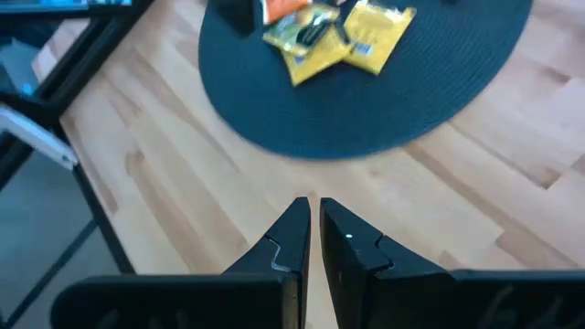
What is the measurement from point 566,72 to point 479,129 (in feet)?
0.257

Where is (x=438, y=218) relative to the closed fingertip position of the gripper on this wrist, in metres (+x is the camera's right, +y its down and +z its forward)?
(0.116, 0.029, 0.144)

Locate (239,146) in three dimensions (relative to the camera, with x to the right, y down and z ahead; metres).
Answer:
(-0.060, -0.019, 0.349)

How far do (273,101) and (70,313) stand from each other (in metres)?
0.323

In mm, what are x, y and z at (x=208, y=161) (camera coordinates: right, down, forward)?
(-100, -2, 361)

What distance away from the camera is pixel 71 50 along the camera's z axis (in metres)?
0.487

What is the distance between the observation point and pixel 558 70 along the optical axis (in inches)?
9.62

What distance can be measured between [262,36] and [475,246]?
0.321 metres

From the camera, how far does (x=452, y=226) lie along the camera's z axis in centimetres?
24.7

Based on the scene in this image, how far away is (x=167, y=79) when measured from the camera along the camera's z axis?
424 mm

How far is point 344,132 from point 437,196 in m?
0.105

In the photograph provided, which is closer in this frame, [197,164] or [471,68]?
[471,68]

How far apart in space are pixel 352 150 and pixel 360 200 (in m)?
0.050

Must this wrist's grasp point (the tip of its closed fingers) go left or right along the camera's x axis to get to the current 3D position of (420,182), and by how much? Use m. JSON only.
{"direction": "right", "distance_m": 0.106}

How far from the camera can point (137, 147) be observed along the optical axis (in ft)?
1.359

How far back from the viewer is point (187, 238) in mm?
346

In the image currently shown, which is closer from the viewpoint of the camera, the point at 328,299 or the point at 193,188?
the point at 328,299

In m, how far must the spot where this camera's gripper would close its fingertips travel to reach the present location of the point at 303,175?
0.201

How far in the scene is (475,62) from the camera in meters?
0.270

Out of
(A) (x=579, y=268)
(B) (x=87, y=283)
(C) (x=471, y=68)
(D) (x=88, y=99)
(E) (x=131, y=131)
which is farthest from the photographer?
(D) (x=88, y=99)

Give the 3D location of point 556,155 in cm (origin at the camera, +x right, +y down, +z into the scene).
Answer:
(20.9, -0.6, 23.1)

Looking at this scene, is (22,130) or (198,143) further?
(22,130)

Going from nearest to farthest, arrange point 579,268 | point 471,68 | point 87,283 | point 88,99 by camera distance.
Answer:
point 87,283
point 579,268
point 471,68
point 88,99

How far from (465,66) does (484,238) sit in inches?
6.07

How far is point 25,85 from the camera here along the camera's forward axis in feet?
1.591

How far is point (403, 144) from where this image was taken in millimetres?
278

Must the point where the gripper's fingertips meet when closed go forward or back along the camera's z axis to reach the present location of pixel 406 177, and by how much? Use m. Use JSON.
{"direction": "forward", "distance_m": 0.162}
